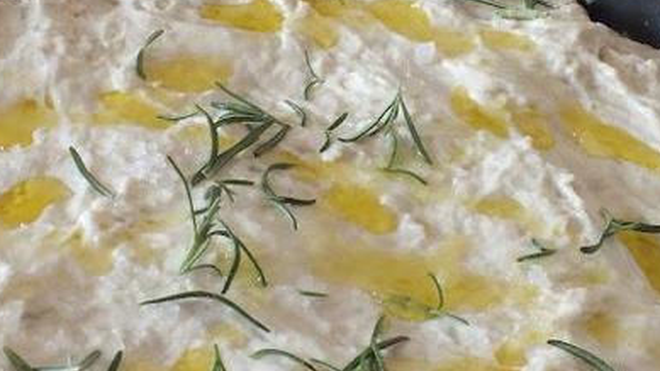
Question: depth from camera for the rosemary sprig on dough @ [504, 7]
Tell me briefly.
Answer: The camera is 22.5 inches from the rosemary sprig on dough @ [504, 7].

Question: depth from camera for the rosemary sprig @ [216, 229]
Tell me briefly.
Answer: Looks like 19.7 inches.

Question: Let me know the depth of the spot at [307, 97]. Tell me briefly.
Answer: Around 21.5 inches.

